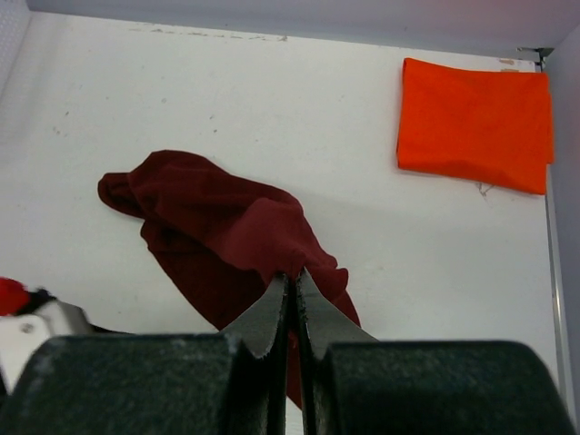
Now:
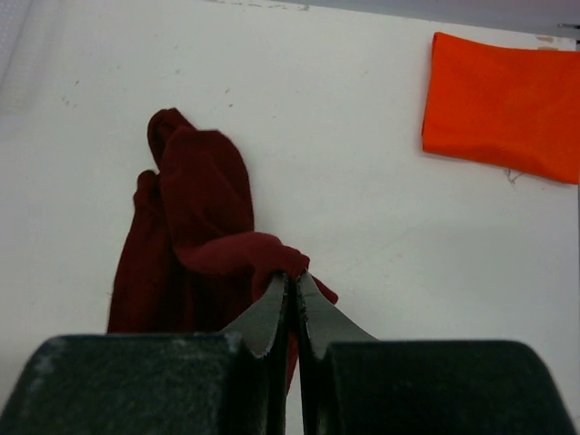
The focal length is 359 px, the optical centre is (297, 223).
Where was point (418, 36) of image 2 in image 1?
[390, 62]
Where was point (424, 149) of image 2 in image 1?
[399, 166]
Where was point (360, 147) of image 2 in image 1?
[339, 166]
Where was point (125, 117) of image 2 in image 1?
[114, 145]
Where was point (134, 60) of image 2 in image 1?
[122, 91]
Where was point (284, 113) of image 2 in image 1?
[266, 136]
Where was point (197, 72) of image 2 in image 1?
[183, 100]
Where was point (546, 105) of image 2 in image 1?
[510, 122]
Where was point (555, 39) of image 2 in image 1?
[515, 62]
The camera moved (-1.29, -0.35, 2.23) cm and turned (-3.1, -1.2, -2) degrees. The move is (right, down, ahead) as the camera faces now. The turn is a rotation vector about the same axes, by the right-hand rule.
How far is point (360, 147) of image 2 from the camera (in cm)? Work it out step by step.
In image 1: (339, 166)
Lens distortion: small
Corrected for the turn = (339, 166) rotated by (3.1, 1.2, 2) degrees = (349, 147)
Disparity in x = 349 - 360 = -11 px
Pixels from centre = 349 - 297 = 52 px
Depth = (focal length * move right - pixels from centre * move ahead) / disparity = (359 * (-1.29) - 52 * 2.23) / (-11) = (-463.11 - 115.96) / (-11) = -579.07 / (-11) = 52.6 cm
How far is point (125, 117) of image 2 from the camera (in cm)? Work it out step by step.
In image 1: (114, 145)
Lens distortion: small
Corrected for the turn = (114, 145) rotated by (3.1, 1.2, 2) degrees = (124, 119)
Disparity in y = 119 - 117 = 2 px, too small to triangulate
Estimated depth ~ 55.4 cm
